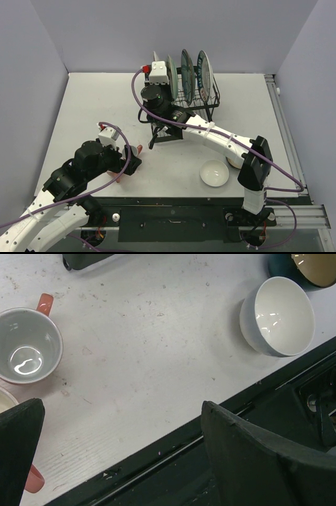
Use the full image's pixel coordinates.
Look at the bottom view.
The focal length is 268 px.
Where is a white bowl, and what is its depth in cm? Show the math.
Pixel: (277, 315)
Edge pixels: (277, 276), (277, 356)
Apparent size = 356 - 276 = 80 px
Actual size ≈ 11.9 cm
Depth = focal length · actual size / apparent size = 268 · 11.9 / 80 = 39.9 cm
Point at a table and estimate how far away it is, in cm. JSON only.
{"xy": [148, 347], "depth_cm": 37.4}
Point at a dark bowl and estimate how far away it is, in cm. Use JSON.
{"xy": [306, 254], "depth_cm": 46.1}
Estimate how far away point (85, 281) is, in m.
0.35
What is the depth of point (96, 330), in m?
0.35
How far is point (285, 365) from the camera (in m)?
0.46
